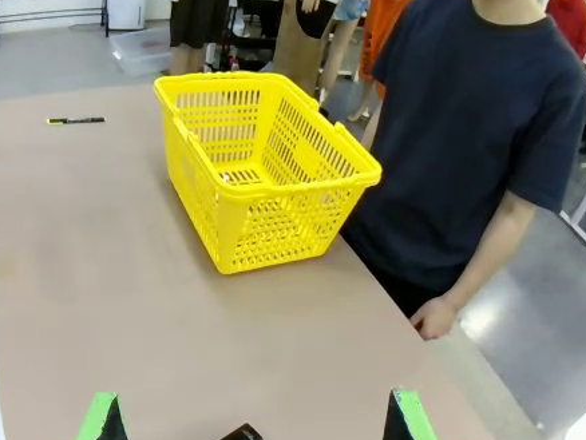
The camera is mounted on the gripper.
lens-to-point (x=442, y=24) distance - 77.9 cm.
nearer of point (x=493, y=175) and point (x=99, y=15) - Point (x=493, y=175).
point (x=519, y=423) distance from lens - 172.8 cm.
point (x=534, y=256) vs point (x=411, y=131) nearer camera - Point (x=411, y=131).
